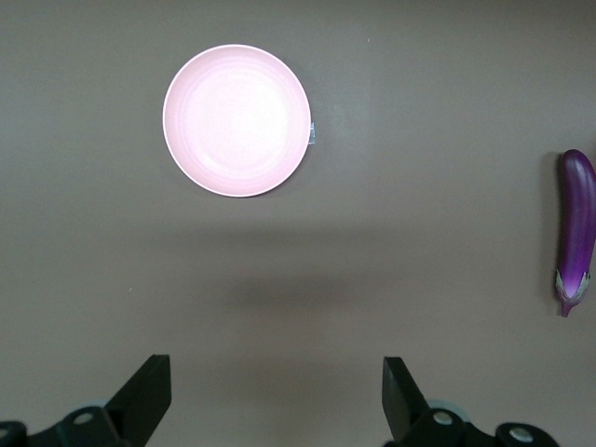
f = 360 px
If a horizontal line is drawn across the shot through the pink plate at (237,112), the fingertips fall below it.
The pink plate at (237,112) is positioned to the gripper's left.
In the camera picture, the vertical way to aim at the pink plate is up.
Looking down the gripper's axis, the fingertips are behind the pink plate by 35 cm.
